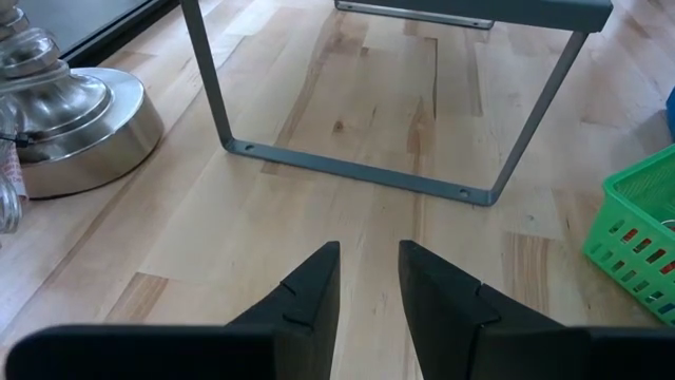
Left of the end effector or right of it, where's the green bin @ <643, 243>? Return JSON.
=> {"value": "right"}
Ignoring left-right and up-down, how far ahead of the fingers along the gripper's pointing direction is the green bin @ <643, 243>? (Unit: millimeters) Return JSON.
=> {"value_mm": 60}
